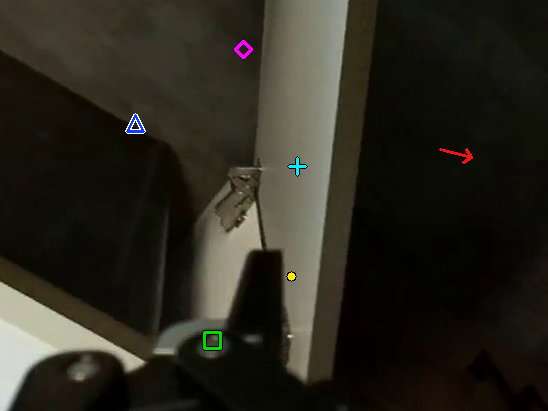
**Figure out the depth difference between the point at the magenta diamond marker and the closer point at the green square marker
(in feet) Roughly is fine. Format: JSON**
{"result_ft": 4}

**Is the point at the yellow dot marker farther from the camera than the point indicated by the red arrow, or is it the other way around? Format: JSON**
{"result": "point indicated by the red arrow"}

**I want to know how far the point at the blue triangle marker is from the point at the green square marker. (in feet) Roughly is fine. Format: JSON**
{"result_ft": 4}

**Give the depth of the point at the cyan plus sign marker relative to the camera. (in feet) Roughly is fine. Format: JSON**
{"result_ft": 2}

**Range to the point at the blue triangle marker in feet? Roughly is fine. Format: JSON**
{"result_ft": 4}

